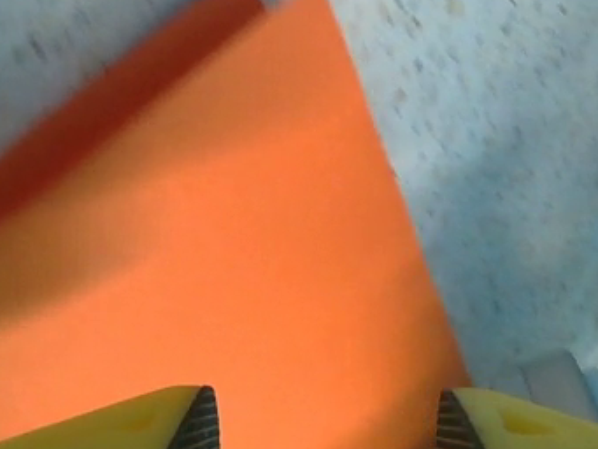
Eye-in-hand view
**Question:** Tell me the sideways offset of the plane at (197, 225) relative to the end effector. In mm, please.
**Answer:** left by 26 millimeters

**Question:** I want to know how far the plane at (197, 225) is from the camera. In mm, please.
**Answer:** 134 millimeters

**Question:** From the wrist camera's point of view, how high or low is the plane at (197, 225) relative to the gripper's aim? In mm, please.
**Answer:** up by 2 millimeters

